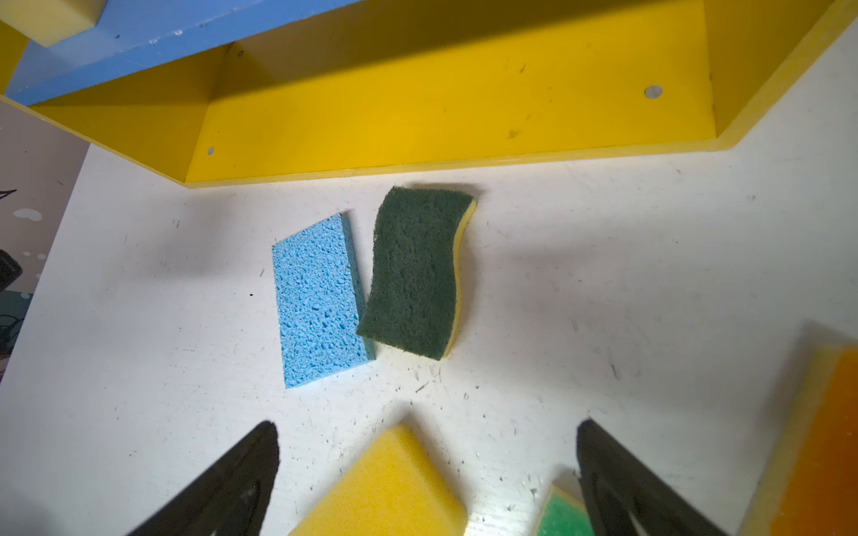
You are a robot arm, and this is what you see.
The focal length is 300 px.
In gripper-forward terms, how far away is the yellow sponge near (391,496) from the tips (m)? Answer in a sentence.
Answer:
In the pointing direction, the distance still to close between the jaws and the yellow sponge near (391,496) is 0.039m.
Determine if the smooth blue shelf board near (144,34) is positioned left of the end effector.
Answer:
yes
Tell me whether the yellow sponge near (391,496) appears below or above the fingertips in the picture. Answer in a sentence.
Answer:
The yellow sponge near (391,496) appears below the fingertips in the picture.
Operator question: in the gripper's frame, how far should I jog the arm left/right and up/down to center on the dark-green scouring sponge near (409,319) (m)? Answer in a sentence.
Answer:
The sideways and vertical offset from the gripper's axis to the dark-green scouring sponge near (409,319) is 0.013m left and 0.034m down.
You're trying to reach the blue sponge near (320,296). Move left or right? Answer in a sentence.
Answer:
The lateral correction needed for the blue sponge near (320,296) is to the left.
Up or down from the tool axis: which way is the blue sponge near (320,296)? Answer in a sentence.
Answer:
For pointing at the blue sponge near (320,296), the required vertical shift in gripper coordinates is down.
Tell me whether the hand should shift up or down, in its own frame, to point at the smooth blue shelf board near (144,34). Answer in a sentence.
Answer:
For pointing at the smooth blue shelf board near (144,34), the required vertical shift in the end effector's frame is up.
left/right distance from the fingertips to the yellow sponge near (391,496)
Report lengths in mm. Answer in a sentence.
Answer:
Relative to the jaws, the side-to-side position of the yellow sponge near (391,496) is 22mm left.
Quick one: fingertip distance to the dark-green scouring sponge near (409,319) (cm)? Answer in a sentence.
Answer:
Measured at the fingertips, my distance to the dark-green scouring sponge near (409,319) is 11.2cm.
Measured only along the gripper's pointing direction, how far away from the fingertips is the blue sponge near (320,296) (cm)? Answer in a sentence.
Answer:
To be level with the blue sponge near (320,296), the gripper must still advance 14.5cm.
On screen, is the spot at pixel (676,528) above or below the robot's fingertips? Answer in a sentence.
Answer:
The spot at pixel (676,528) appears below the robot's fingertips in the picture.
